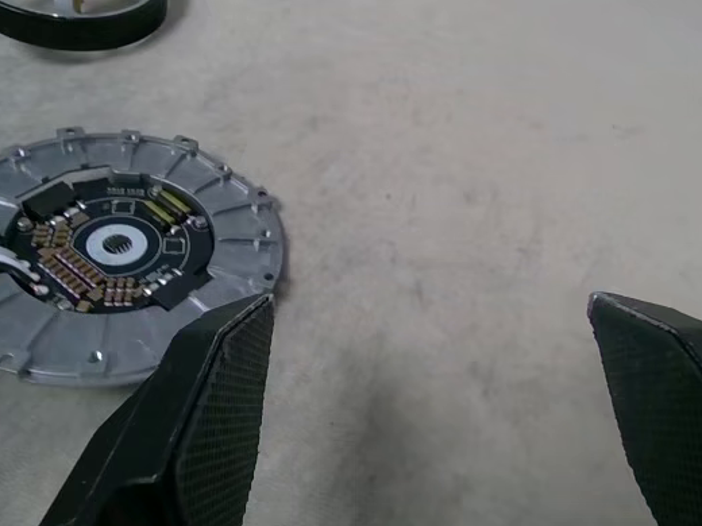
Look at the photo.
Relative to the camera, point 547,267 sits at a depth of 17.4 cm.
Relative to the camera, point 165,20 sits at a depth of 23.2 cm.
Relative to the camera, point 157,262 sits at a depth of 14.7 cm.
